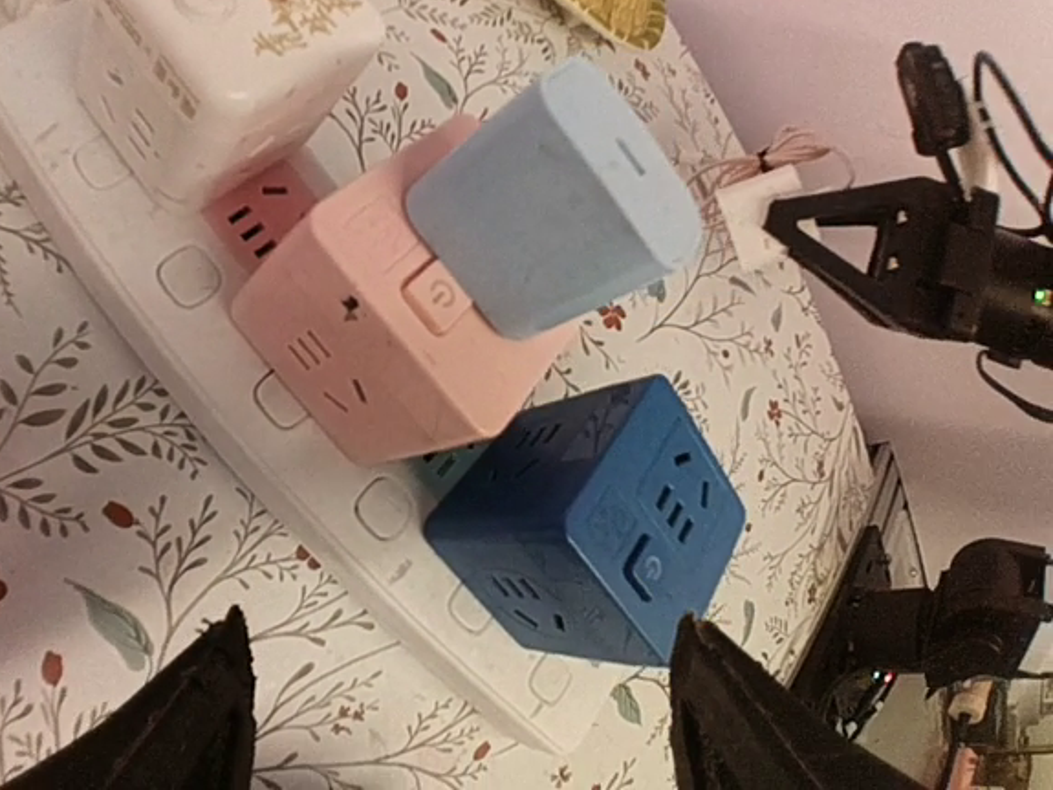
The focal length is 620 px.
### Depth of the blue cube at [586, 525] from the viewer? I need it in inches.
5.2 inches

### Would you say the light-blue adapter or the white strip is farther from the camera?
the white strip

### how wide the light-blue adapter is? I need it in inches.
1.9 inches

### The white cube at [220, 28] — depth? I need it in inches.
4.4 inches

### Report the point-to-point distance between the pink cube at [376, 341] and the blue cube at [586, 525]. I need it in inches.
2.4 inches

